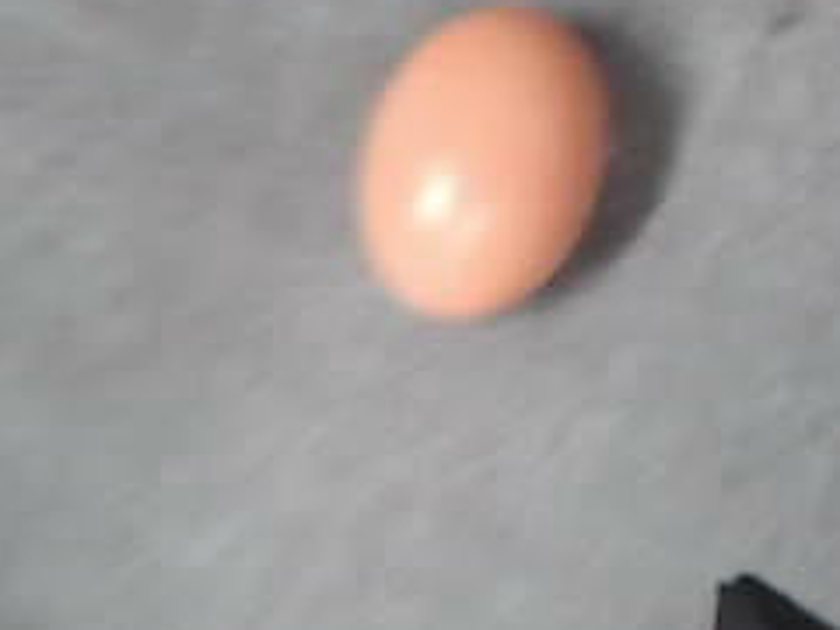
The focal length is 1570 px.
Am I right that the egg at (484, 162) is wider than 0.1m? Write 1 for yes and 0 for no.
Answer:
0
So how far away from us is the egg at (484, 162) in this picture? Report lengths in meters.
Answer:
0.278m
